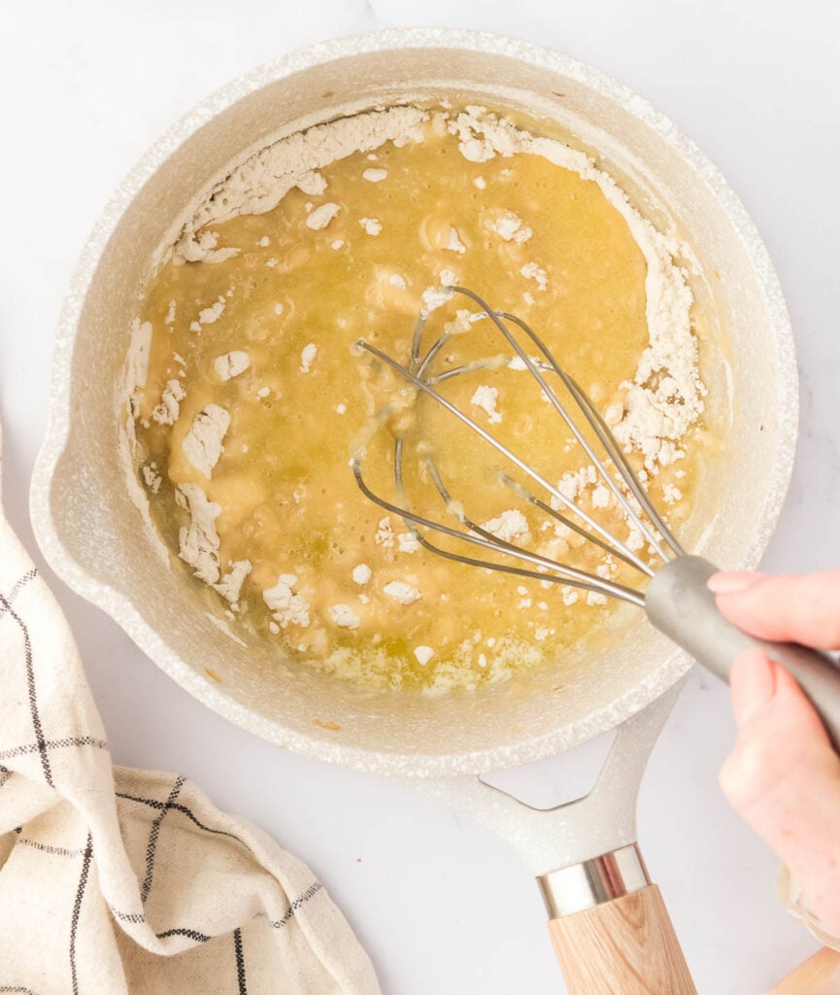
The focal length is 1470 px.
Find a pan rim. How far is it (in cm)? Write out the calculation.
Pixel: (66, 357)
Edges: (191, 691), (621, 87)
Size in the image = √((621 − 191)² + (691 − 87)²) = 741 px
Actual size ≈ 18.0 cm
Distance from the camera = focal length × actual size / size in the image = 1470 × 18.0 / 741 = 35.7 cm
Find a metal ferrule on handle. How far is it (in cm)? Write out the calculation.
Pixel: (593, 881)
Edges: (543, 900), (643, 864)
Size in the image = √((643 − 543)² + (900 − 864)²) = 106 px
Actual size ≈ 2.6 cm
Distance from the camera = focal length × actual size / size in the image = 1470 × 2.6 / 106 = 36.1 cm
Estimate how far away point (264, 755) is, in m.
0.410
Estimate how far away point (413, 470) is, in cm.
41.9
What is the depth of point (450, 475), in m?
0.418
